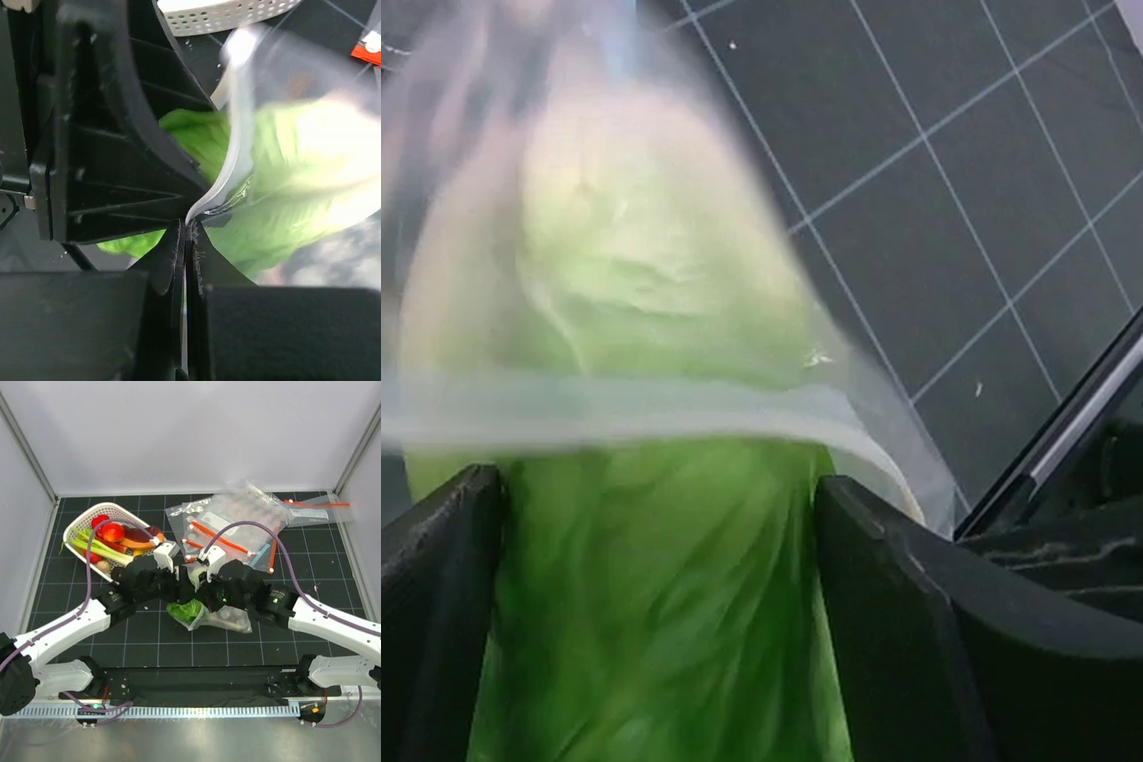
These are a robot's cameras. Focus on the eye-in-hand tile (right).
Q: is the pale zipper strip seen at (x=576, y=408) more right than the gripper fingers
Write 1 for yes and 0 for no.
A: 0
